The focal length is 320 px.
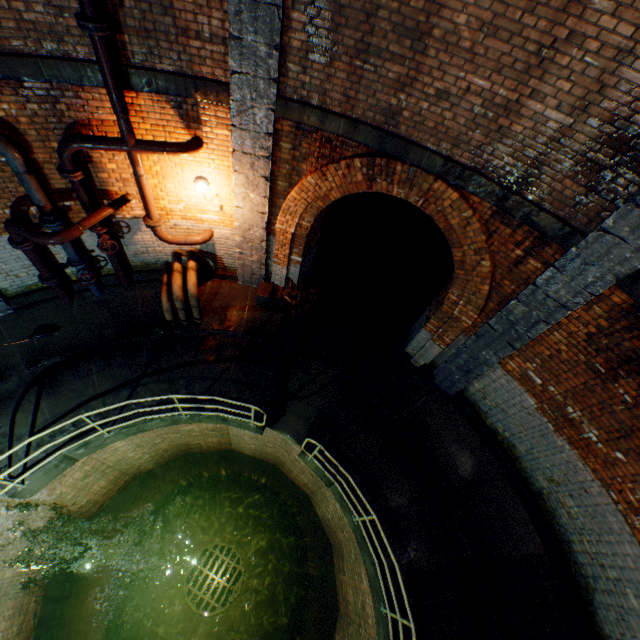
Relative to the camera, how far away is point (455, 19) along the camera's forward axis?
3.72 meters

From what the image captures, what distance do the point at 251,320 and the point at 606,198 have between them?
22.8 feet

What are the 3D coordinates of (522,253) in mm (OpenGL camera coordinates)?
(3167, 1040, -5004)

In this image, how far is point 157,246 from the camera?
7.27 m

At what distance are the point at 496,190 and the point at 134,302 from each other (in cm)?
781

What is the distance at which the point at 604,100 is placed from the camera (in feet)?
11.6

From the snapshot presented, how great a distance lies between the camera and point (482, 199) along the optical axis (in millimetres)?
4805

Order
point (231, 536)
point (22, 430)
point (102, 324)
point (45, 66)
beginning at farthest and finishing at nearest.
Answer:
point (231, 536)
point (102, 324)
point (22, 430)
point (45, 66)

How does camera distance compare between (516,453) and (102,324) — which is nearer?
(516,453)

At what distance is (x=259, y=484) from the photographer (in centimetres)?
1552

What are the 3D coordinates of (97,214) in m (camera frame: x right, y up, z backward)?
(-3.94, 1.87, -5.66)

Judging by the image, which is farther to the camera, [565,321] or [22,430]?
[22,430]

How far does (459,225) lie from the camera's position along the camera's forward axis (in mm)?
5238

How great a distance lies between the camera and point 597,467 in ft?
17.4

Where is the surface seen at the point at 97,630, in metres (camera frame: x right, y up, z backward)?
(-7.93, -11.07, -11.41)

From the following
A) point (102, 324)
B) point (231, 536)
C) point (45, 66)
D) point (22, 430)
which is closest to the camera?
point (45, 66)

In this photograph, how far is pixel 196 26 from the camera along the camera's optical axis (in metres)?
4.24

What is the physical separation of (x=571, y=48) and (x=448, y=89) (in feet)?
4.20

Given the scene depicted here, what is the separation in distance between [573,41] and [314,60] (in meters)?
3.03

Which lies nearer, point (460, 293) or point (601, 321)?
point (601, 321)

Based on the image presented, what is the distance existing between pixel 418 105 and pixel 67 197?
20.2ft

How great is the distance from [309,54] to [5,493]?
901 centimetres

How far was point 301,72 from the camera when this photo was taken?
15.0ft
